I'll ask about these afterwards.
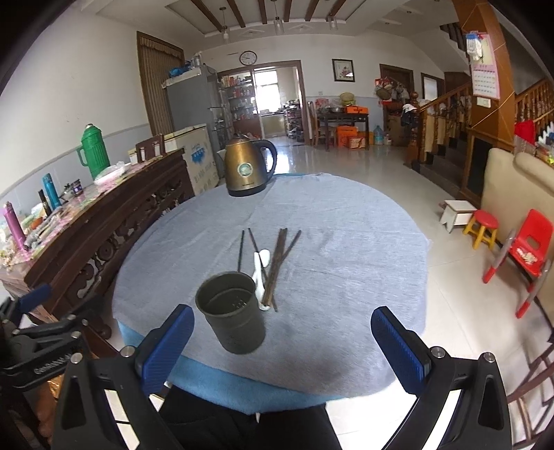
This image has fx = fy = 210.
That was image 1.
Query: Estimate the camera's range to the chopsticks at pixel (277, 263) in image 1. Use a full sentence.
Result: The range from the camera to the chopsticks at pixel (277, 263) in image 1 is 0.46 meters.
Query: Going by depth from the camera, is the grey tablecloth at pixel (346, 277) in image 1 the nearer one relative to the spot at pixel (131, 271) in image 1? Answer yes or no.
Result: yes
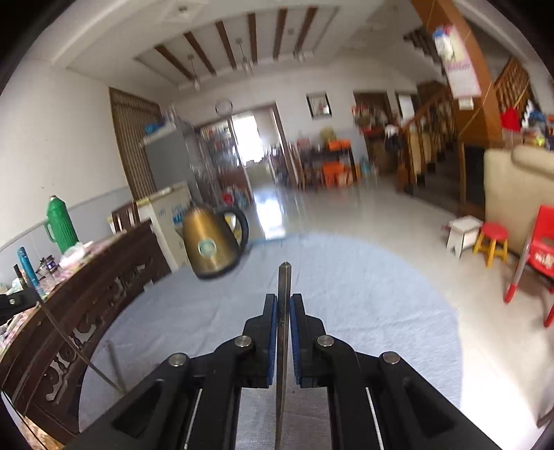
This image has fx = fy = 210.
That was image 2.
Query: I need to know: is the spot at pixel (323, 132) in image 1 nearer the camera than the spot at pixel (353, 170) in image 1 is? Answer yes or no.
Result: no
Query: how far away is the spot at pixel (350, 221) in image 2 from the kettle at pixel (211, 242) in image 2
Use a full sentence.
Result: The straight-line distance between the kettle at pixel (211, 242) in image 2 and the spot at pixel (350, 221) in image 2 is 2.05 meters.
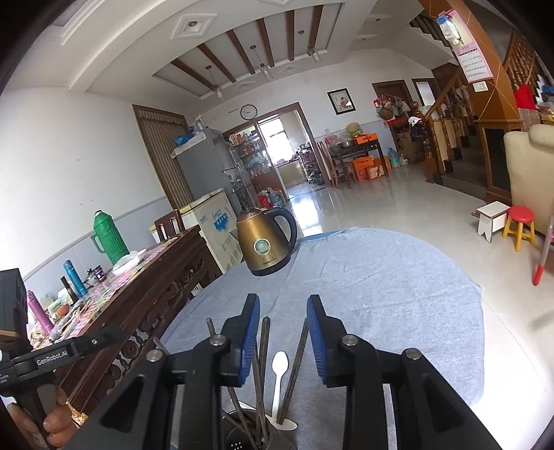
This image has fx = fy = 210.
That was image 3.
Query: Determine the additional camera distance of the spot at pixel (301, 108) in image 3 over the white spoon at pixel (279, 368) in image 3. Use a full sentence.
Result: The depth of the spot at pixel (301, 108) in image 3 minus the depth of the white spoon at pixel (279, 368) in image 3 comes out to 3.65 meters.
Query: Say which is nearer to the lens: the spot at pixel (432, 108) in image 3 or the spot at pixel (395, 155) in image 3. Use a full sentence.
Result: Weighing the spot at pixel (432, 108) in image 3 against the spot at pixel (395, 155) in image 3 for camera distance, the nearer is the spot at pixel (432, 108) in image 3.
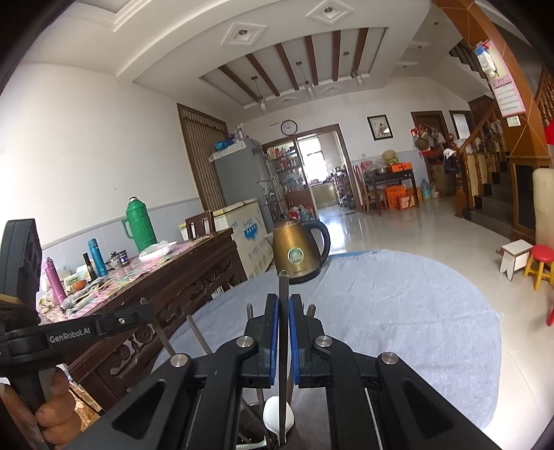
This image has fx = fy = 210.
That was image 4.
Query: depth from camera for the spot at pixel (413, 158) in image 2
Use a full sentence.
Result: The range from the camera to the spot at pixel (413, 158) in image 2 is 2.50 meters.
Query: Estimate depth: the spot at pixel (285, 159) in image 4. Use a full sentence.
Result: The spot at pixel (285, 159) in image 4 sits 4.54 meters from the camera.
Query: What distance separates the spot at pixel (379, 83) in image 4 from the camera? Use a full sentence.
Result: The distance between the lens and the spot at pixel (379, 83) in image 4 is 3.50 meters.
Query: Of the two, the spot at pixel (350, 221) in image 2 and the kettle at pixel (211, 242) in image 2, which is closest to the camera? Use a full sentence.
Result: Of the kettle at pixel (211, 242) in image 2 and the spot at pixel (350, 221) in image 2, the one nearer the lens is the kettle at pixel (211, 242) in image 2.
